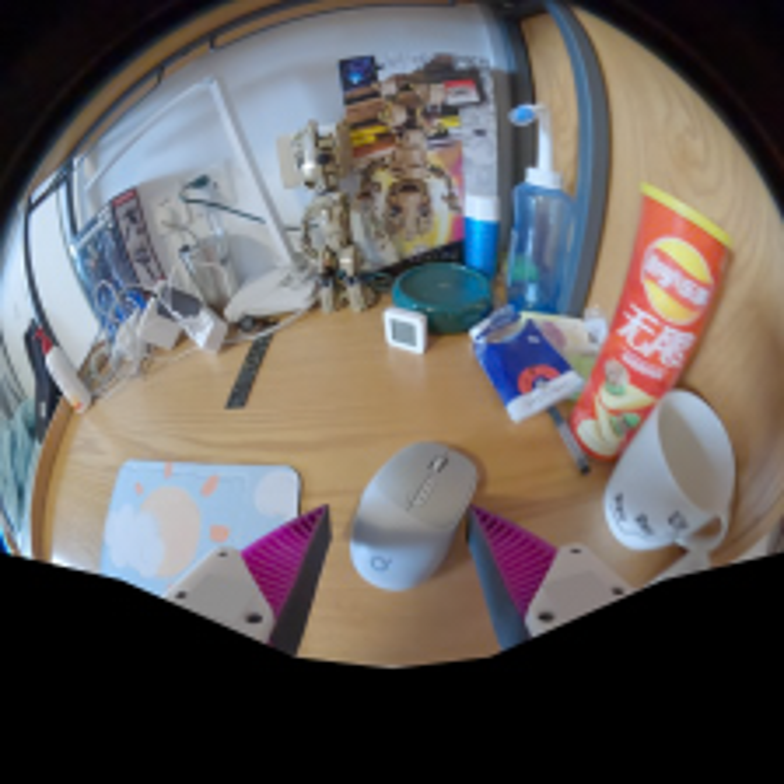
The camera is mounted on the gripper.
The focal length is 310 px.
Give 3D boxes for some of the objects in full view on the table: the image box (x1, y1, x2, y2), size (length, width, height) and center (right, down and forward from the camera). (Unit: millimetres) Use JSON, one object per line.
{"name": "gray computer mouse", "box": [350, 441, 476, 592], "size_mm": [97, 56, 46], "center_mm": [14, 80, 181]}

